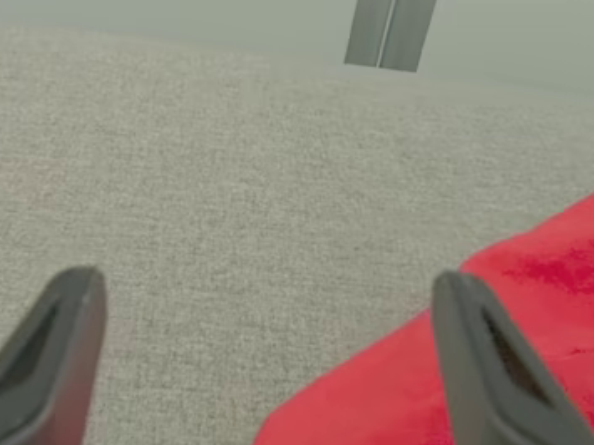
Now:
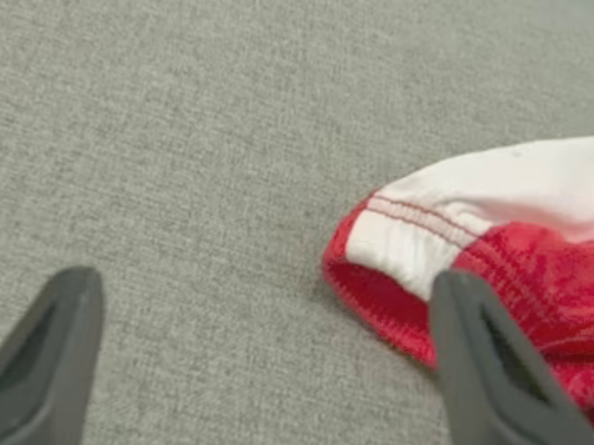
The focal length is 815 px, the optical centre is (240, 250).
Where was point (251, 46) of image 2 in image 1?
[289, 156]
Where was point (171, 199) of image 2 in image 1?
[268, 255]
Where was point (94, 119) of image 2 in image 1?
[204, 217]
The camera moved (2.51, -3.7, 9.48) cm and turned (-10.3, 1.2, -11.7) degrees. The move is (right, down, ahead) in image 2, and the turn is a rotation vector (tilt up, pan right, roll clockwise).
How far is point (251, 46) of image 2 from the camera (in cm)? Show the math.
In image 1: (289, 156)
Lens distortion: small
Corrected for the turn = (289, 156) rotated by (10.3, -1.2, 11.7) degrees = (307, 15)
Disparity in x = 307 − 251 = 56 px
Pixels from centre = 307 − 240 = 67 px
Depth = (focal length × move right − pixels from centre × move ahead) ÷ disparity = (815 × 2.51 − 67 × 9.48) ÷ 56 = (2045.65 − 635.16) ÷ 56 = 1410.49 ÷ 56 = 25.2 cm
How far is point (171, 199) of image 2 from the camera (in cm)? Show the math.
In image 1: (268, 255)
Lens distortion: small
Corrected for the turn = (268, 255) rotated by (10.3, -1.2, 11.7) degrees = (265, 112)
Disparity in x = 265 − 171 = 94 px
Pixels from centre = 265 − 240 = 25 px
Depth = (focal length × move right − pixels from centre × move ahead) ÷ disparity = (815 × 2.51 − 25 × 9.48) ÷ 94 = (2045.65 − 237) ÷ 94 = 1808.65 ÷ 94 = 19.2 cm
